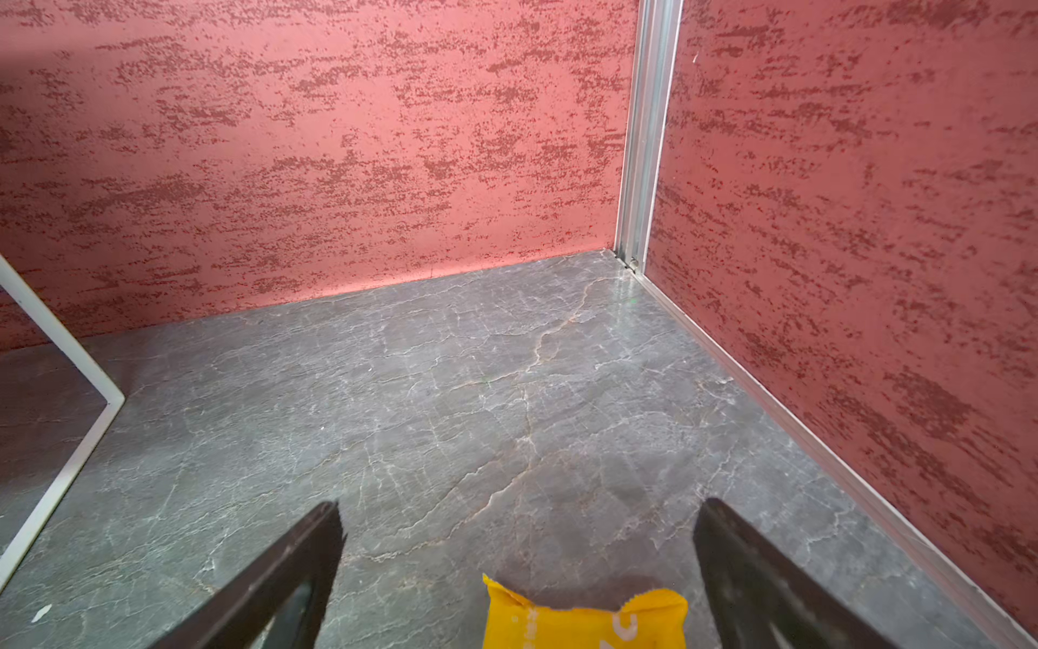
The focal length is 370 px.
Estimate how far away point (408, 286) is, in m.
0.436
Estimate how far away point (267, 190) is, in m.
0.388
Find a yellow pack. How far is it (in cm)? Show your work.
Position in the image: (524, 625)
Edge pixels: (488, 611), (686, 613)
Span in pixels = sqrt((686 - 488)^2 + (613 - 611)^2) = 198 px
Physical span ≈ 8.6 cm
Depth = focal length * physical span / span in pixels = 370 * 8.6 / 198 = 16.1 cm
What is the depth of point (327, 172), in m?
0.392
